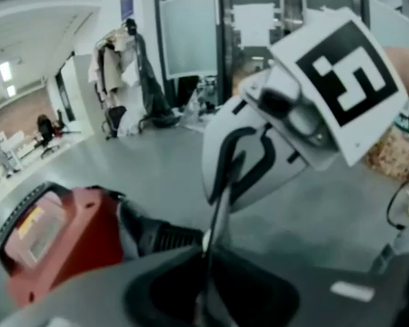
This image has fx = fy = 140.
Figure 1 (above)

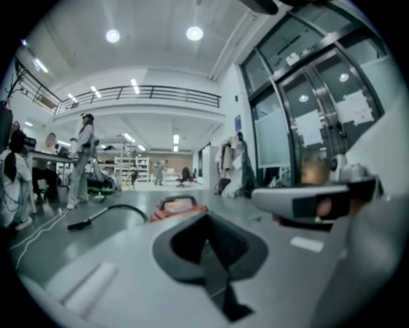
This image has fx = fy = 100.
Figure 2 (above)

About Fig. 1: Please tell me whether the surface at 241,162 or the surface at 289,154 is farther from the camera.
surface at 241,162
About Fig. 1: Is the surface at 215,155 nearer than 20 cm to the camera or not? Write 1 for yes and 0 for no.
1
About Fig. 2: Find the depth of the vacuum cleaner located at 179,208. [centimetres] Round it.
32
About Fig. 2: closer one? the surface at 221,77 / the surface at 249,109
surface at 249,109
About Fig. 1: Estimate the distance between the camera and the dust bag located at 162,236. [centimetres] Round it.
14
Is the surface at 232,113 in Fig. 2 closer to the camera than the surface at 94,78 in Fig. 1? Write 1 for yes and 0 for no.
0
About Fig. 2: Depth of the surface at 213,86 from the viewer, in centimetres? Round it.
331
